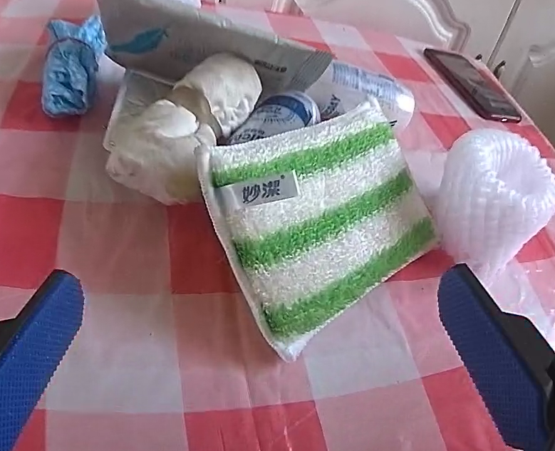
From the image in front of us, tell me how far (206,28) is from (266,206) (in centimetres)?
10.7

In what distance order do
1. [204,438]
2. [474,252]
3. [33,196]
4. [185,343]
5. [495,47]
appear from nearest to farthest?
[204,438], [185,343], [33,196], [474,252], [495,47]

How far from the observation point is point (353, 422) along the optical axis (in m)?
0.177

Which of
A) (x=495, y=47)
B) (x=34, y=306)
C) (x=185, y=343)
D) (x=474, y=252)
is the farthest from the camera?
(x=495, y=47)

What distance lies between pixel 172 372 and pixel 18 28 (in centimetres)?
32.7

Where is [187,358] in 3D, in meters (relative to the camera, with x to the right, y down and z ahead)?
(-0.038, 0.058, 0.180)

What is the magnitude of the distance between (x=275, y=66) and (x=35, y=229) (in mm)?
159

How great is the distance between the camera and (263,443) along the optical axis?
0.536 feet

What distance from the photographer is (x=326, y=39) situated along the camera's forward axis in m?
0.430

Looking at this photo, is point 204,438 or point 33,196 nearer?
point 204,438

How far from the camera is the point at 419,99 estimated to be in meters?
0.387

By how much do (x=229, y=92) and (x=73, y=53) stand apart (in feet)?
0.371

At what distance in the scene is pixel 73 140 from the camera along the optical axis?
0.244 m

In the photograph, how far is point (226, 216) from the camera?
0.175 m

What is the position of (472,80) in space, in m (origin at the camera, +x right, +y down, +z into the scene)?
(0.223, -0.156, 0.441)

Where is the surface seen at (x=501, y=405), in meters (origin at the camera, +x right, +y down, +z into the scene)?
(0.046, 0.040, 0.078)

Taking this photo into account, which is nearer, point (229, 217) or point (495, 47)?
point (229, 217)

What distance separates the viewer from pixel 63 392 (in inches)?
6.04

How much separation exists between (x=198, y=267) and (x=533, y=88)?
684 mm

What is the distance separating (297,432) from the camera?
0.556ft

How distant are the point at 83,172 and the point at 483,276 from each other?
24.7cm

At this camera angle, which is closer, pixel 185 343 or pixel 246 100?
pixel 185 343

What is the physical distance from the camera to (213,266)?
21.4 centimetres
